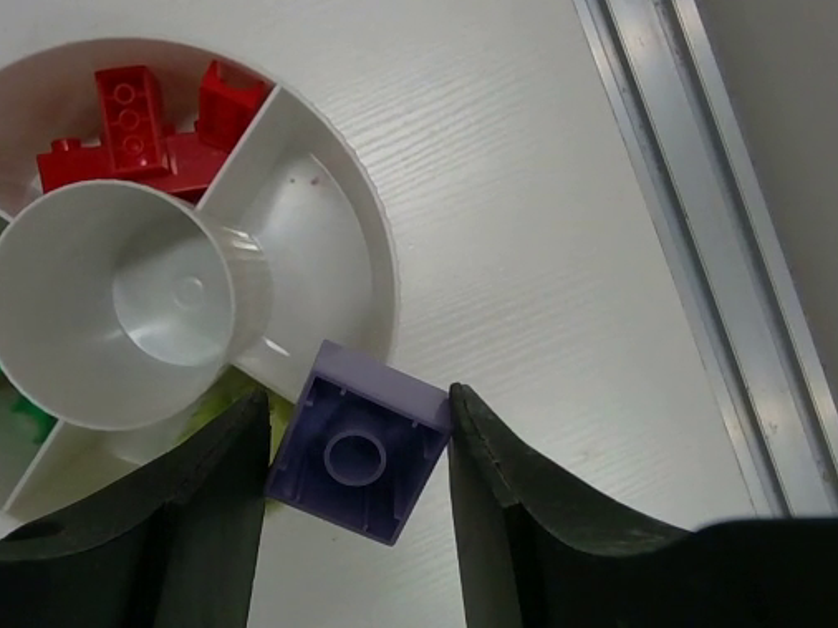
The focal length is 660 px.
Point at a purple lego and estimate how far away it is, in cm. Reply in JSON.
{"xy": [366, 436], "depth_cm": 13.7}
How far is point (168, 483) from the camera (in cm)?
9.1
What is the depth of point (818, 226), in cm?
30.0
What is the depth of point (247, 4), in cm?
27.2
